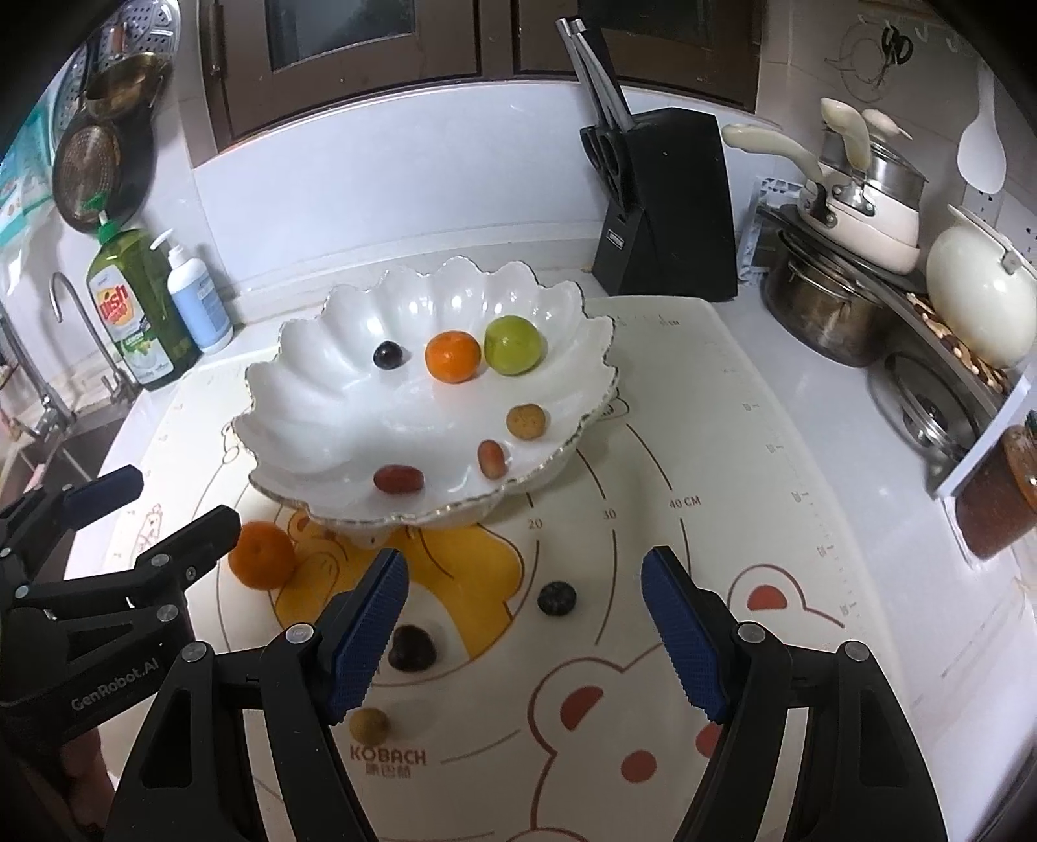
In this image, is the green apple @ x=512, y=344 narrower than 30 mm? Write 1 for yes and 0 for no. 0
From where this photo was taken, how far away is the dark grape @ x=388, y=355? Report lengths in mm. 331
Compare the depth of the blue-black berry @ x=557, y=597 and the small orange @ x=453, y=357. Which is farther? small orange
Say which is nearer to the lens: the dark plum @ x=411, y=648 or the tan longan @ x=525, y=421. dark plum
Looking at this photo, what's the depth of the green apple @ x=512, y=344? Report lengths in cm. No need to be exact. 30
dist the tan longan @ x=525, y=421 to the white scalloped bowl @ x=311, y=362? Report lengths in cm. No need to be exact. 21
